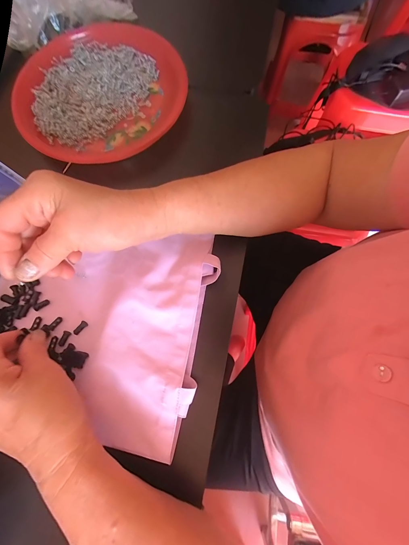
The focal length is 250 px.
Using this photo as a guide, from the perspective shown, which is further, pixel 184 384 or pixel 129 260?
pixel 129 260

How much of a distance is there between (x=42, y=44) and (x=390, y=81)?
0.852 metres

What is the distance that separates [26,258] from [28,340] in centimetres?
9.7

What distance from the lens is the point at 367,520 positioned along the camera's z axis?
16.8cm

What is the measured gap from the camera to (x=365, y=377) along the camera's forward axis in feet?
0.669

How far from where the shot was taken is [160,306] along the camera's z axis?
10.58 inches

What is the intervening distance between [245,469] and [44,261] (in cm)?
45.3

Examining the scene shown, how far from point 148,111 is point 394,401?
1.419ft

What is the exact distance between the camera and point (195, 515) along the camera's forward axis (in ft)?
0.708

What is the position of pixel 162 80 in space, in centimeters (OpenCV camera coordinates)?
(-6.2, -28.4, 36.7)

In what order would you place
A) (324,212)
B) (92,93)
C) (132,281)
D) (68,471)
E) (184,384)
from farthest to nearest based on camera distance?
(92,93) > (324,212) > (132,281) > (184,384) > (68,471)

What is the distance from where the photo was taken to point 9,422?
18.1 cm

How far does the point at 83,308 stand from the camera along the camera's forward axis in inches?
11.37

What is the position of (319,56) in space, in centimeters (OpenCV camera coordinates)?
(52.7, -99.4, 114.3)

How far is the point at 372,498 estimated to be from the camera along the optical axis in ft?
0.555

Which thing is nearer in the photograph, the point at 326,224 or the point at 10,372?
the point at 10,372

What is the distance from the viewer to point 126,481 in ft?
0.670

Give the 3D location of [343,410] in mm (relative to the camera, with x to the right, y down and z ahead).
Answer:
(117, 116, 209)

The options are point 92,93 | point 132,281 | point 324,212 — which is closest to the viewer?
point 132,281

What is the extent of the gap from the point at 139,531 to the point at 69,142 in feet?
1.408

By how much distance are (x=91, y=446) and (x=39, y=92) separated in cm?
45.8

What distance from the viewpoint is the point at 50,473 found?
0.607 feet
